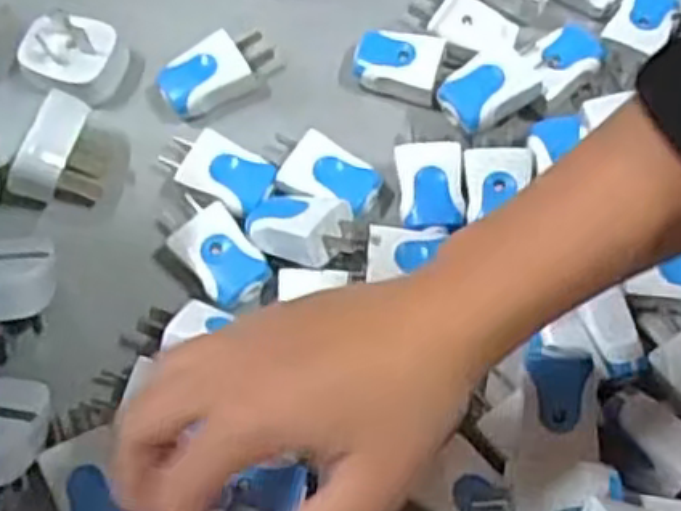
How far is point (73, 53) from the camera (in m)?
0.470
